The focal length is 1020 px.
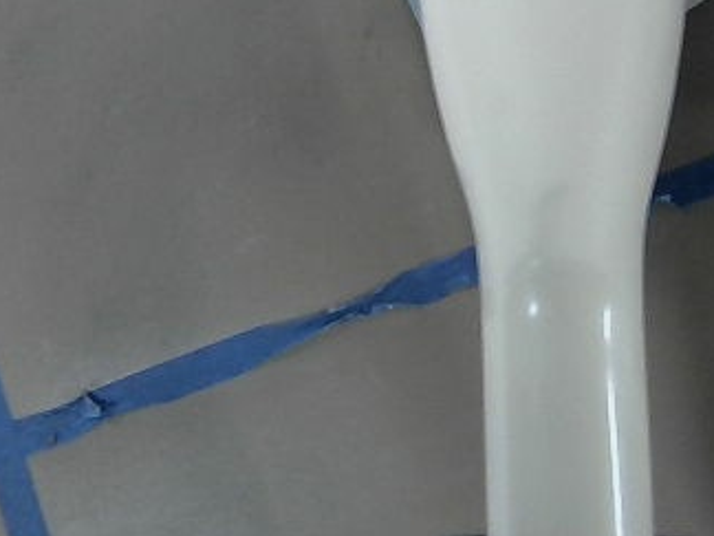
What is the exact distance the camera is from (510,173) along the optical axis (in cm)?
13.9

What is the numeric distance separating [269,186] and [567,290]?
142 mm

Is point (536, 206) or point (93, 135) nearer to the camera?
point (536, 206)

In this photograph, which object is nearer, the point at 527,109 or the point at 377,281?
the point at 527,109

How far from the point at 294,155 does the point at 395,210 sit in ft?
0.098

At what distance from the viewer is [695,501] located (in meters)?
0.243

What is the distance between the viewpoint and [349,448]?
0.259m

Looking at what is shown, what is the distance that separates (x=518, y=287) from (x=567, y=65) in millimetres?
31

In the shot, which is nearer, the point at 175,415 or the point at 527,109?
the point at 527,109

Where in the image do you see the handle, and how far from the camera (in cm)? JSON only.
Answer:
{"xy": [560, 148], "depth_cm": 13.7}

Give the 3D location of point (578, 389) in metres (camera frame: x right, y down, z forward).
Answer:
(0.030, 0.016, 0.136)

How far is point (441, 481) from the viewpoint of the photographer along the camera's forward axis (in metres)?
0.255

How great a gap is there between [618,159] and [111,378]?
0.172 m

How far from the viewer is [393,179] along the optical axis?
0.261m

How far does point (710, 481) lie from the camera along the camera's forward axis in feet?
0.796

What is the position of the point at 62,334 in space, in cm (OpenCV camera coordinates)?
(-7.5, 1.7, 27.5)

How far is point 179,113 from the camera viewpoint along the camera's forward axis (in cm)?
27.1

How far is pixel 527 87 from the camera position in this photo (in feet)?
0.452
